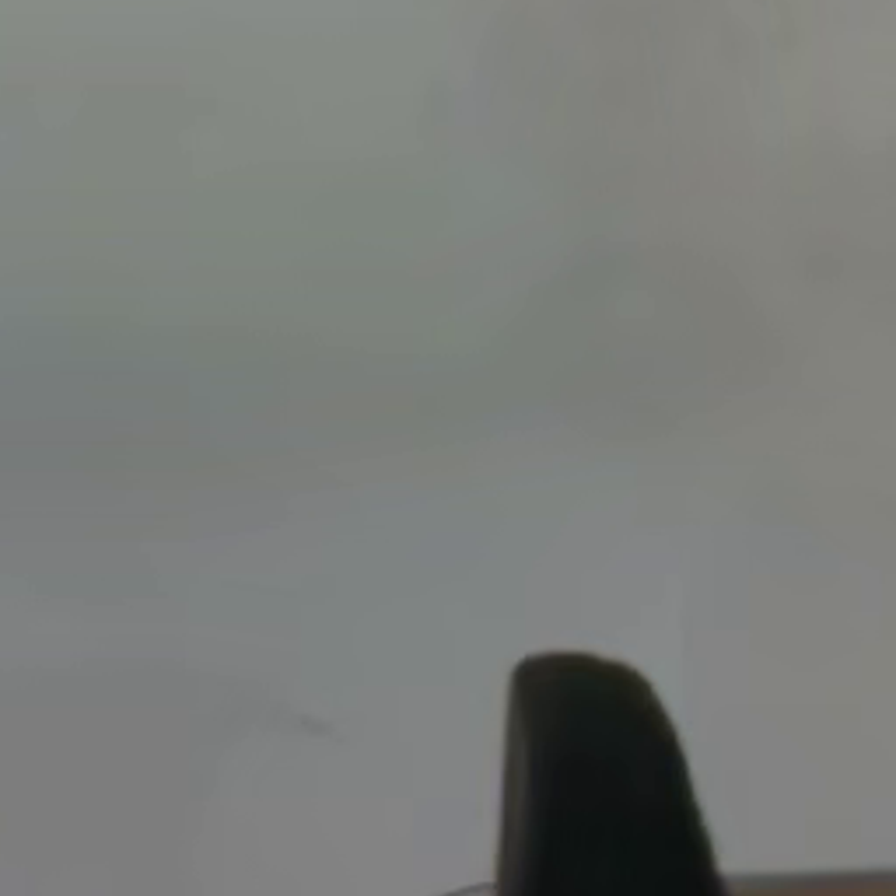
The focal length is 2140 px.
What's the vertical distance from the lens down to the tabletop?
47.0 cm.

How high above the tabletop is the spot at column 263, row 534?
0.0 cm.

